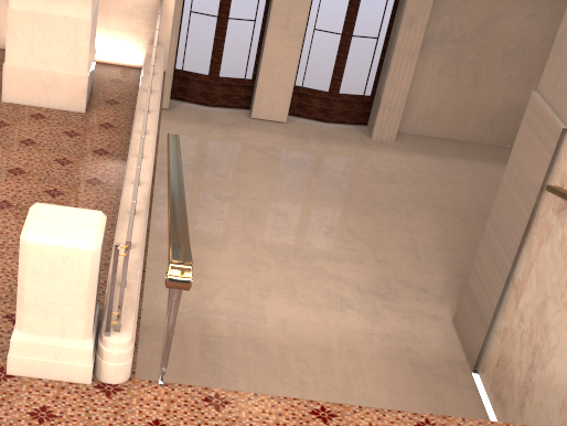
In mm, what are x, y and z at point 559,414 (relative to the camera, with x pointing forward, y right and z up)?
(9116, 2529, -1859)

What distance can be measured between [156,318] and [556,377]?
434 centimetres

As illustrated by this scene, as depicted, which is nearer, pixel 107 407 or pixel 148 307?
pixel 107 407

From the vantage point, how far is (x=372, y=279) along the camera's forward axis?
12763 millimetres

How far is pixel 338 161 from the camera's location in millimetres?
16097

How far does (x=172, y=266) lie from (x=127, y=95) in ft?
14.3

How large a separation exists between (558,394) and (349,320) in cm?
311

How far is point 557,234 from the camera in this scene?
9836mm

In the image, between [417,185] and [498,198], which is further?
[417,185]

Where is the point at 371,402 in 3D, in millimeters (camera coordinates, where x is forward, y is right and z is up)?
(10351, 933, -2013)

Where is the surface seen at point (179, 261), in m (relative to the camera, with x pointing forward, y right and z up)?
(4.65, -0.50, -0.23)

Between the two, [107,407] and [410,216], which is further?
[410,216]

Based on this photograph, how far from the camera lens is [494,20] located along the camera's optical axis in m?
17.1

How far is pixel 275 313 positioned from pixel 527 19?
817 centimetres

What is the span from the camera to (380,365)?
11008 millimetres

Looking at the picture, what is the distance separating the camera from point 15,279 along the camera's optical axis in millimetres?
5666

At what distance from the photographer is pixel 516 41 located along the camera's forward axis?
680 inches

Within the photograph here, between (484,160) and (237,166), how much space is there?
4.62m

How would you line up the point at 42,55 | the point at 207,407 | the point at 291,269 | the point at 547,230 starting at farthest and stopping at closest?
1. the point at 291,269
2. the point at 547,230
3. the point at 42,55
4. the point at 207,407

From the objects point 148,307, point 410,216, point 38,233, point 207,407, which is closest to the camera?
point 38,233

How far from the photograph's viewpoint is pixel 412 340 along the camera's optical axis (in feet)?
38.1

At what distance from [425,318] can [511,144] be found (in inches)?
271

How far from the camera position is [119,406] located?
4.80 metres
